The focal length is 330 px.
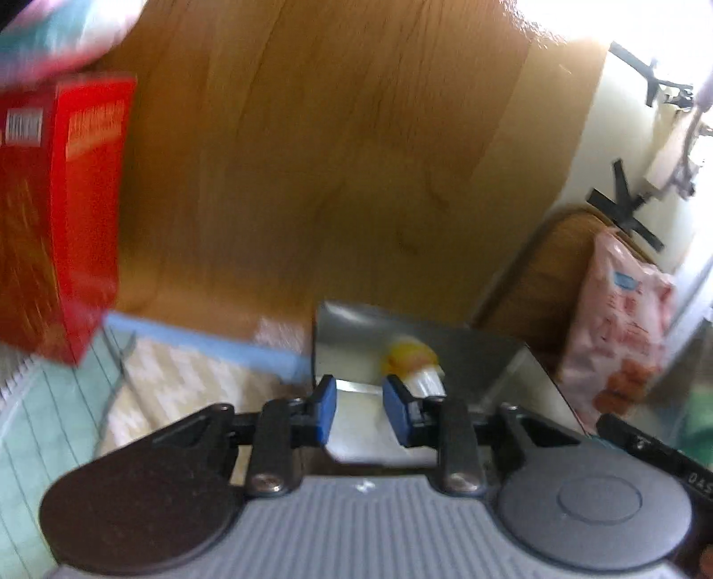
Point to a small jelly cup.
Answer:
(415, 368)

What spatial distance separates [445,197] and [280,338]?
0.590 feet

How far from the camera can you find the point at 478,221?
0.905ft

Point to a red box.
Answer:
(63, 214)

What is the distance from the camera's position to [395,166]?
0.775 feet

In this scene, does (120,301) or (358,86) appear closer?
(358,86)

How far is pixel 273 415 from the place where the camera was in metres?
0.087

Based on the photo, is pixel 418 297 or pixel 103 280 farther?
pixel 418 297

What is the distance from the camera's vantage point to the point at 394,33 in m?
0.170

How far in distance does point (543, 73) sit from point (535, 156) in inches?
2.99

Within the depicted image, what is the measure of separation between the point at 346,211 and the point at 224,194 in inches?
3.87

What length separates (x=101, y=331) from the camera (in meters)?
0.192

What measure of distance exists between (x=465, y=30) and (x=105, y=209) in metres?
0.277

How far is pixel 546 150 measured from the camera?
231 mm

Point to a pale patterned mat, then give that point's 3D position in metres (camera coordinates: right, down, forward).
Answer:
(178, 383), at (-0.124, 0.053, 0.191)

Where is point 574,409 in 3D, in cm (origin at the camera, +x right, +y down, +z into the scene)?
(25.2, 12.6, 32.7)

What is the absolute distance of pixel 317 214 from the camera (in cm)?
25.6

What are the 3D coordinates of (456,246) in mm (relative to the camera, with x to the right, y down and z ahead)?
(84, -53, 293)

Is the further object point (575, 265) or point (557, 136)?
point (575, 265)

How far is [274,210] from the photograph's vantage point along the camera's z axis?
248mm

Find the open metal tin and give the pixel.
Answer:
(481, 352)
